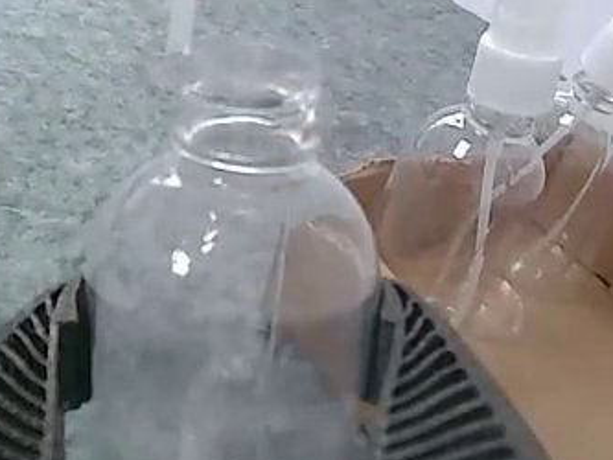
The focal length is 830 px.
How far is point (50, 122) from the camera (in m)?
0.34
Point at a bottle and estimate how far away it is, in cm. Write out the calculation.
Location: (234, 271)
Edge pixels: (94, 302), (372, 320)
Span in the image = √((372 - 94)² + (320 - 302)²) = 279 px
True span ≈ 4.2 cm
Depth = focal length × true span / span in the image = 830 × 4.2 / 279 = 12.5 cm
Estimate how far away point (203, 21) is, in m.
0.45
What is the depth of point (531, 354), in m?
0.31
